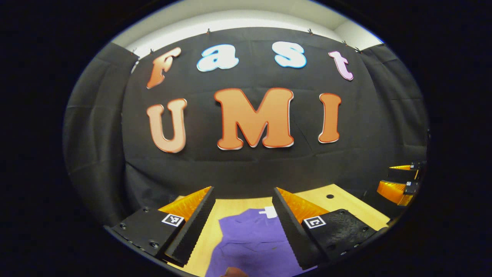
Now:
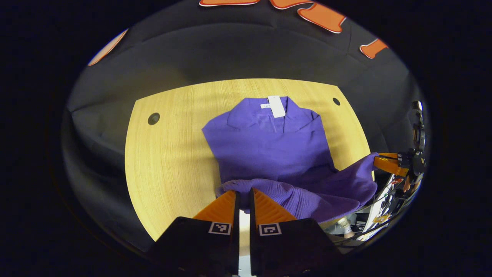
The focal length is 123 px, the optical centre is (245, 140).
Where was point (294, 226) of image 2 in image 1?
on the gripper
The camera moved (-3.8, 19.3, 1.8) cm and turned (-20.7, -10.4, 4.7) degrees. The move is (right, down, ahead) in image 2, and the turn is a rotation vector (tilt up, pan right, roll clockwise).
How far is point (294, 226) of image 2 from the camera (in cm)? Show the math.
Match in image 1: it moves with the camera, so can't triangulate
Depth by eye ≈ 5.9 cm
